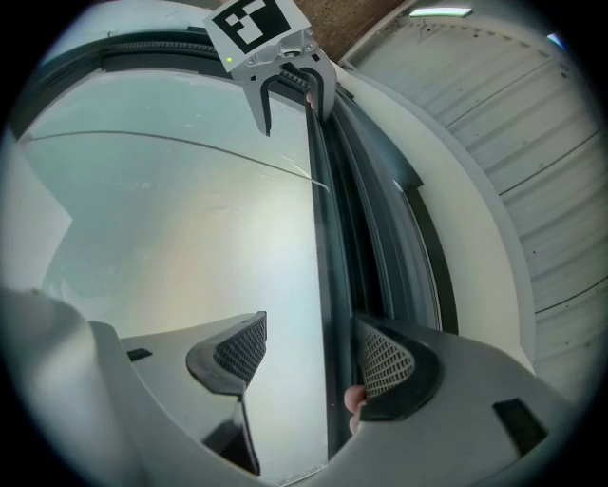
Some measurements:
<question>Any idea how far the spot at (x=287, y=366) is from the spot at (x=403, y=170)? Answer in metres. Roughly is fine.</question>
<answer>about 0.82 metres</answer>
<question>Which of the spot at (x=304, y=244) or the spot at (x=289, y=301) is the shorter distance from the camera?</question>
<answer>the spot at (x=289, y=301)</answer>
<question>Work out how far the spot at (x=269, y=148) is from the camera's viewpoint. Answer in metres. Roughly is fine.</question>
<answer>about 0.21 metres</answer>
<question>How much more distant than the spot at (x=272, y=271) is the spot at (x=403, y=170)? Answer in metres. Roughly is fine.</question>
<answer>about 0.42 metres</answer>
<question>How far back from the lens is the spot at (x=288, y=163)? Answer in metres. Roughly is fine.</question>
<answer>about 0.22 metres</answer>
